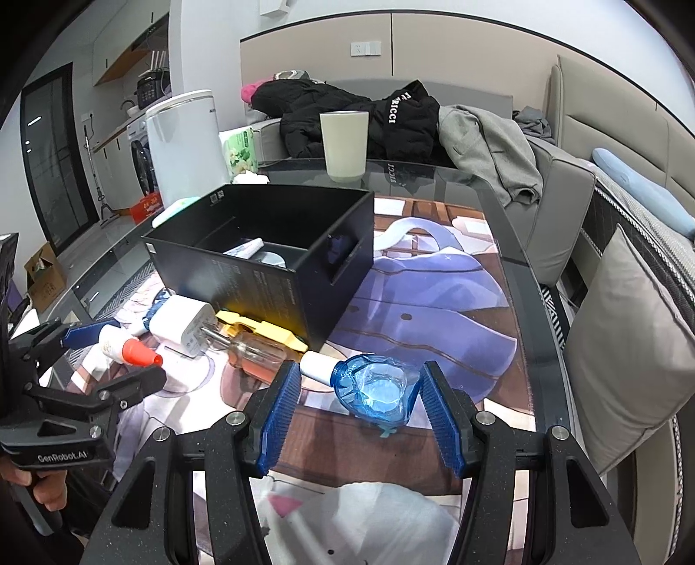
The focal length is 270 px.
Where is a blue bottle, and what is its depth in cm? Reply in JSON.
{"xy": [375, 387], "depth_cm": 10.4}
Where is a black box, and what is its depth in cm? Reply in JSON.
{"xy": [309, 300], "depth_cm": 14.6}
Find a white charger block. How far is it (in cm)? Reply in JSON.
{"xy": [177, 322], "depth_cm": 16.1}
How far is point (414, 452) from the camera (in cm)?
12.6
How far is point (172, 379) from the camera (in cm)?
15.5
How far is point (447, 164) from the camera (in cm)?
76.6
